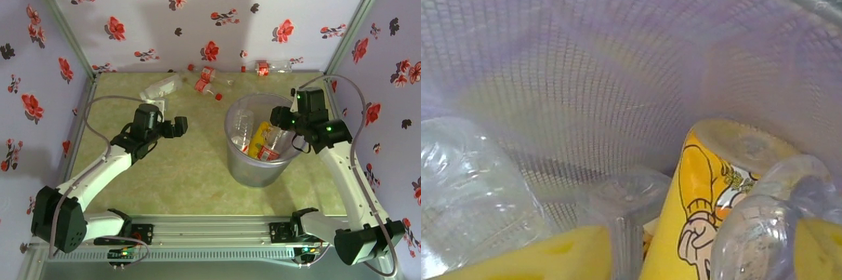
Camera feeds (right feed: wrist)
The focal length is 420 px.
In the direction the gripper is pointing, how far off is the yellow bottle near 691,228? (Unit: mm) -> 84
